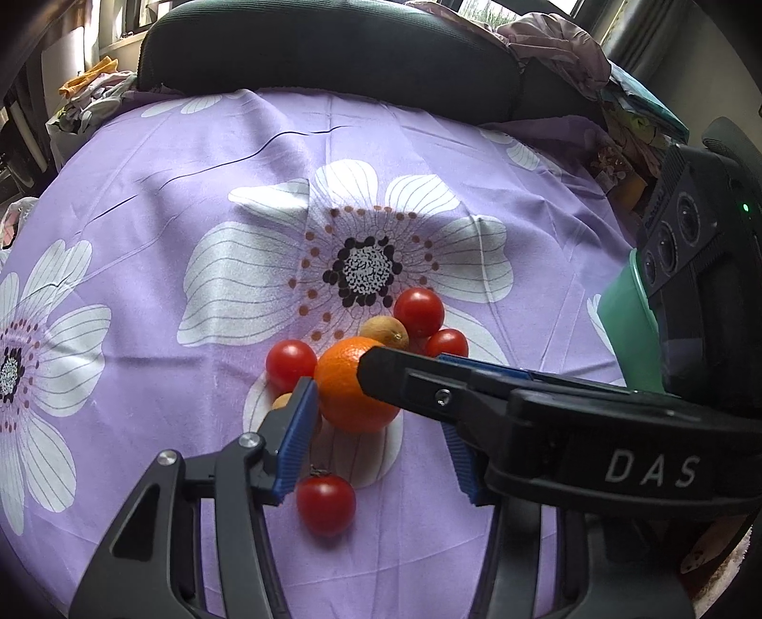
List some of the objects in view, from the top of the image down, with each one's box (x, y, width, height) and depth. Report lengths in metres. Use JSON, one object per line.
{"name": "red tomato", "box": [393, 288, 52, 50], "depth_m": 0.164}
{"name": "orange fruit", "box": [314, 336, 85, 97], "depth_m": 0.115}
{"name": "red tomato", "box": [266, 340, 51, 53], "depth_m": 0.131}
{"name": "red tomato", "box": [296, 474, 60, 63], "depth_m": 0.101}

